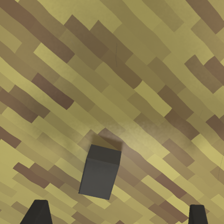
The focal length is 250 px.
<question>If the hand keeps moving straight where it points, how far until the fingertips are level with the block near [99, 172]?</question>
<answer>1.3 in.</answer>
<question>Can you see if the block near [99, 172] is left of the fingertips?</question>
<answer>Yes.</answer>
